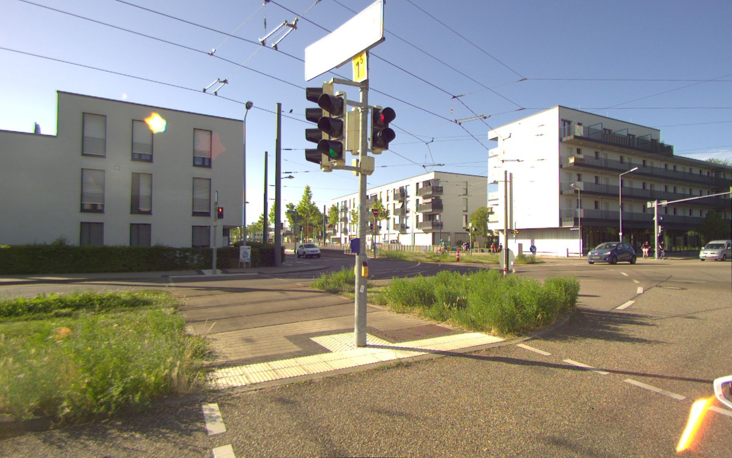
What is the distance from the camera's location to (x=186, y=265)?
19.6 metres

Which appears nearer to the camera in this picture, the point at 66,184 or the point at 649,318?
the point at 649,318

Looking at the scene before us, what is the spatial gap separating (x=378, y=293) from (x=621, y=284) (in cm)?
737

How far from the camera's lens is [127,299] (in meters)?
8.03

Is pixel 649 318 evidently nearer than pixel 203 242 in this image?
Yes

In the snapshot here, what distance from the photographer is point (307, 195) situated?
5474 centimetres

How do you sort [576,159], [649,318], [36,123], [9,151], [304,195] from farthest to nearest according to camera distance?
1. [304,195]
2. [576,159]
3. [36,123]
4. [9,151]
5. [649,318]

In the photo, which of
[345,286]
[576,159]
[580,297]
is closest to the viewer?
[580,297]

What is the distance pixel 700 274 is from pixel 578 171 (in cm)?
3434

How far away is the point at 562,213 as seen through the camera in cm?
4280

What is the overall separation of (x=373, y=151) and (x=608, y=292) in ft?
25.9

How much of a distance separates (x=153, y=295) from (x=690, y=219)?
6622 centimetres

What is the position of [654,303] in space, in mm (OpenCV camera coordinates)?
(6146, 1483, 8076)

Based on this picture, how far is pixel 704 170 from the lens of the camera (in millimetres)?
58048

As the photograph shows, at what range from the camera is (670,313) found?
23.4 ft

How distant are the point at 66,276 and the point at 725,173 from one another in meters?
84.1

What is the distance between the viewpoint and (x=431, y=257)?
96.0 feet

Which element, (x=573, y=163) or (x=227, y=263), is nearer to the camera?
(x=227, y=263)

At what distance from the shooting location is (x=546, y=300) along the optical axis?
5987 mm

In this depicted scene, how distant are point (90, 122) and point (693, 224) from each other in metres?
61.6

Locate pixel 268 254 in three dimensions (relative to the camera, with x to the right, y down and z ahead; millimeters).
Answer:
(-6344, 1390, 23819)

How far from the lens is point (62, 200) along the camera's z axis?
19.8m

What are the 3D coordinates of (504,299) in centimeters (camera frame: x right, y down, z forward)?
(214, 102, 590)
